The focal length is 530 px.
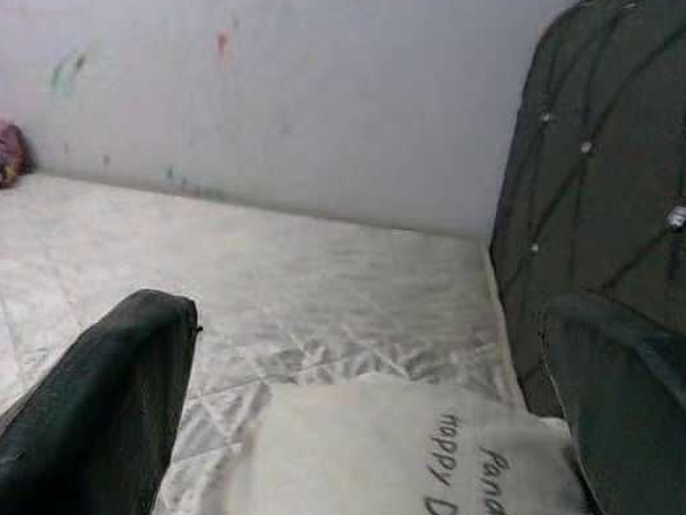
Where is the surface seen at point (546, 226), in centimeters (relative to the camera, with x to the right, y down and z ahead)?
(29.1, -4.4, 77.3)

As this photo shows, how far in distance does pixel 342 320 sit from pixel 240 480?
0.506 m

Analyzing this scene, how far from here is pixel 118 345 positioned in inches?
2.85

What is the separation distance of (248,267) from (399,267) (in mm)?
303

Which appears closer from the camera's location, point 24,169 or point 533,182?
point 533,182

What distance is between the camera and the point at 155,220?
1.199 metres

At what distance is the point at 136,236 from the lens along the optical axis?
3.637 ft

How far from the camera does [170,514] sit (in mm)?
523

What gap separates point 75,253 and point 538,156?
2.824 feet

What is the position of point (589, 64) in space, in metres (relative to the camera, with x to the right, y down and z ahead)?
(0.326, -0.253, 0.721)

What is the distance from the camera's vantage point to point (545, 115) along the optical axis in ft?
2.942

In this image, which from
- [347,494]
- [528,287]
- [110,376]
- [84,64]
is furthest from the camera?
[84,64]

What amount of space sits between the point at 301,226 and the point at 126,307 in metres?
1.160

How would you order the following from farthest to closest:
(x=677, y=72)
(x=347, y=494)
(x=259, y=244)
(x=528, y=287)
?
(x=259, y=244) > (x=528, y=287) > (x=677, y=72) > (x=347, y=494)

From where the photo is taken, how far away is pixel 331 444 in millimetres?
421

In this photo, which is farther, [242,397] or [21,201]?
[21,201]

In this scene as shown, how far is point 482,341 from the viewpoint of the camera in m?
0.863

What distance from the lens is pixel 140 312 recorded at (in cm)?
8.4

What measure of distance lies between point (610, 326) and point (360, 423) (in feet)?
1.281

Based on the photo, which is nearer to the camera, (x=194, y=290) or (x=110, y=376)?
(x=110, y=376)

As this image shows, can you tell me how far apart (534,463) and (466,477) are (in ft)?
0.222

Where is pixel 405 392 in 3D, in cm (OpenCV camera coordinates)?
(5.9, 12.9, 50.7)

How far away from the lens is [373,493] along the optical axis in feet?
1.219
